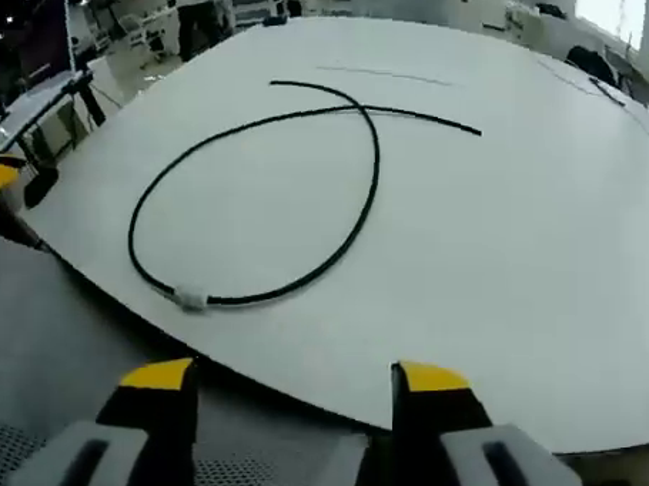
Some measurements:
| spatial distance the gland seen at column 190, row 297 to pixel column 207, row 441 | 14.0 centimeters |
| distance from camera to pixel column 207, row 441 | 18.3 centimeters |
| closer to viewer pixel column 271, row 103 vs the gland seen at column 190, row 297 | the gland seen at column 190, row 297 |
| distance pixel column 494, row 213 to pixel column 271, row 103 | 42.8 centimeters |
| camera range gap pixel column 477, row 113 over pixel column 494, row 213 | 11.4 centimeters |
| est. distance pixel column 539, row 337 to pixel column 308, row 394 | 18.8 centimeters |
